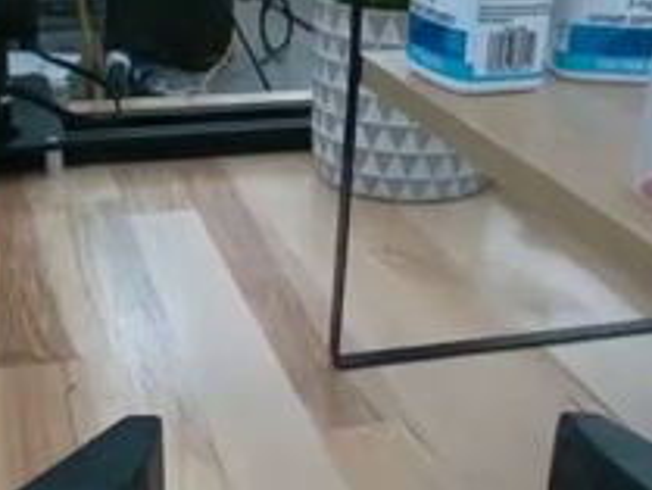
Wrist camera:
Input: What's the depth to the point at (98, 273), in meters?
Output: Estimated at 0.559m.
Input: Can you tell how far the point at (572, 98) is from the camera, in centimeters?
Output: It's roughly 36.5cm from the lens.
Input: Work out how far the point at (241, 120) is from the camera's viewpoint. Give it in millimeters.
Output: Maybe 790mm.
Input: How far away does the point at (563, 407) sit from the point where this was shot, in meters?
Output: 0.452m, roughly.
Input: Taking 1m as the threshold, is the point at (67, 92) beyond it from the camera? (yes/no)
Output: No.
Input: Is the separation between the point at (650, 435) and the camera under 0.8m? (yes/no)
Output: Yes.
